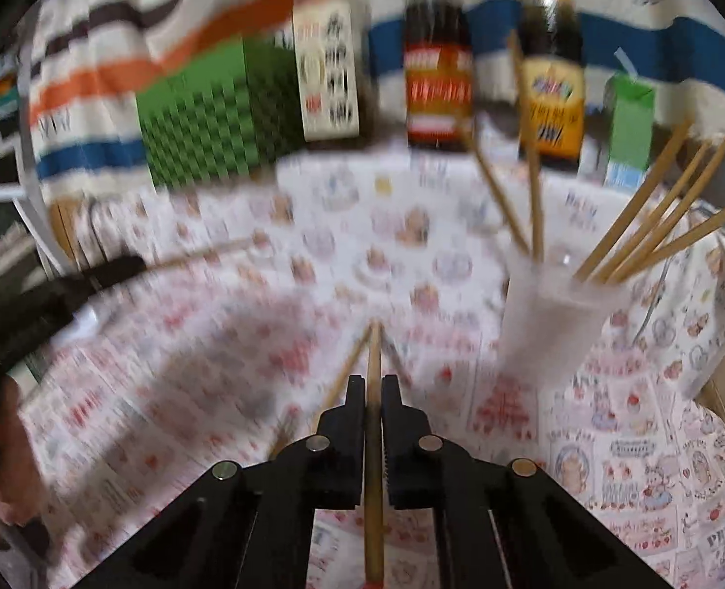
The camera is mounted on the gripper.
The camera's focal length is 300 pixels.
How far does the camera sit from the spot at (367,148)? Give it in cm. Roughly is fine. The spot at (367,148) sits about 27 centimetres away.
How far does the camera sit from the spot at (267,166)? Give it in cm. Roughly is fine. The spot at (267,166) sits about 25 centimetres away.
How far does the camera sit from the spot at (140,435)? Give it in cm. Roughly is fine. The spot at (140,435) sits about 18 centimetres away.
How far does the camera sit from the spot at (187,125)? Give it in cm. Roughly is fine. The spot at (187,125) sits about 23 centimetres away.
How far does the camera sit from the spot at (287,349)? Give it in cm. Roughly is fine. The spot at (287,349) sits about 26 centimetres away.
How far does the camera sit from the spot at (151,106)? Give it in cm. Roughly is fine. The spot at (151,106) sits about 22 centimetres away.
